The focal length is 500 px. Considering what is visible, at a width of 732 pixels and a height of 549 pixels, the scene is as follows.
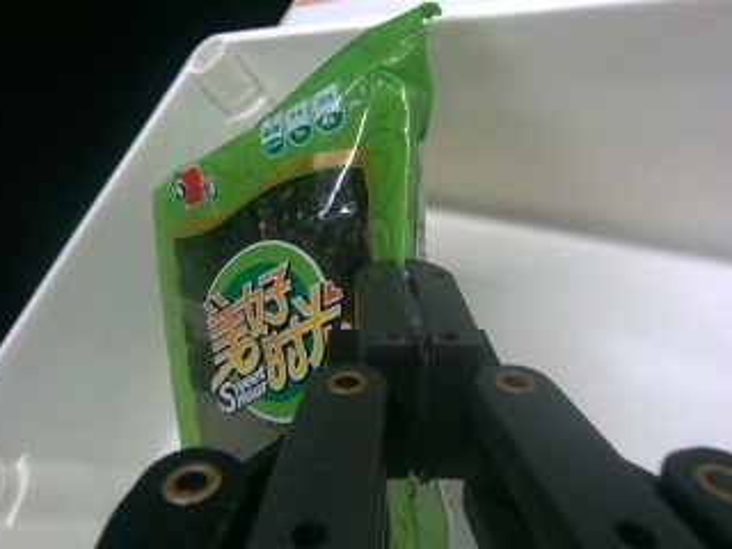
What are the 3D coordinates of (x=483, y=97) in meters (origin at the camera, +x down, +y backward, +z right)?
(-0.051, -0.143, 0.034)

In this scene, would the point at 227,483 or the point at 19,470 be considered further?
the point at 19,470

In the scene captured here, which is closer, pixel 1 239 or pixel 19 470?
pixel 19 470

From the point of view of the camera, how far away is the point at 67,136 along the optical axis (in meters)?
0.842

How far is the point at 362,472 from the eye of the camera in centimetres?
5.6

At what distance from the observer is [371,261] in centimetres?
12.2

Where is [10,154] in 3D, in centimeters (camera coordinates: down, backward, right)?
(-19.8, -79.9, -58.5)

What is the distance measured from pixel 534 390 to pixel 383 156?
0.228 ft

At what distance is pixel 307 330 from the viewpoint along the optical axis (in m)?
0.128

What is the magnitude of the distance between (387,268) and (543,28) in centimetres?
6.7

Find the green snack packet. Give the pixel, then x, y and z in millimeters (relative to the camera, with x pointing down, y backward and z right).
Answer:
(273, 264), at (-3, -139, -26)

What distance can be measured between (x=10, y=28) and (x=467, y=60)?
2.907 feet

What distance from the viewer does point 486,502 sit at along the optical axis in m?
0.071

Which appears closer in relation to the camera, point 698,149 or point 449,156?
point 698,149

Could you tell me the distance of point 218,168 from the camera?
0.154 meters

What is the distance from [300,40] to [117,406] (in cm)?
15.1

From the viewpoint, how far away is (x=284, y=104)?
14.0 centimetres

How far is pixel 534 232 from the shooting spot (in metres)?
0.175
